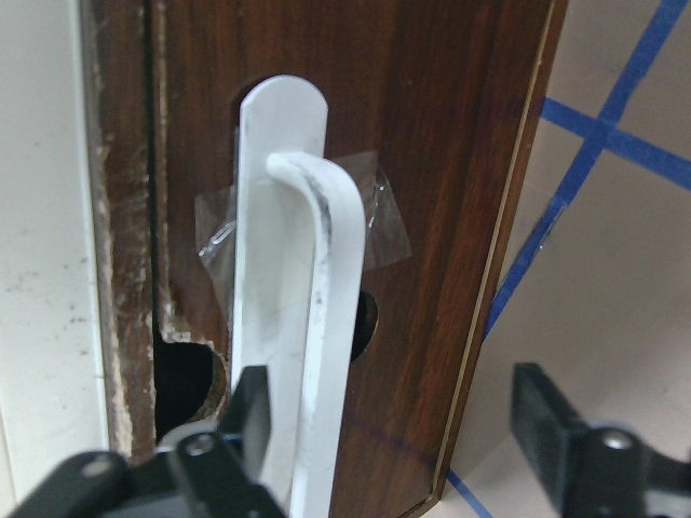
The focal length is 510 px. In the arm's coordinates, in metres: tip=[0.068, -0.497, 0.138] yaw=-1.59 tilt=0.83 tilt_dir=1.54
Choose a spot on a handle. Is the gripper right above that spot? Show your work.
Handle: at (313, 313)
Spot straight below the gripper: (588, 296)
Error right in the image ≈ -0.003 m
Error up in the image ≈ 0.026 m, ignoring height (the point only appears below the landing spot because of the viewpoint)
Image right, in the arm's axes = (cos(yaw), sin(yaw)) = (cos(-1.59), sin(-1.59)) = (-0.019, -1.000)
Image up, in the arm's axes = (-sin(yaw), cos(yaw)) = (1.000, -0.019)
Move = error right * image right + error up * image up = -0.003 * (-0.019, -1.000) + 0.026 * (1.000, -0.019) = (0.026, 0.003) m
New position = tip + move = (0.068, -0.497) + (0.026, 0.003) = (0.094, -0.494) m
Length of the move = sqrt(0.026^2 + 0.003^2) = 0.026 m
Lined up (within 0.02 m)? 0.026 >= 0.02, so no
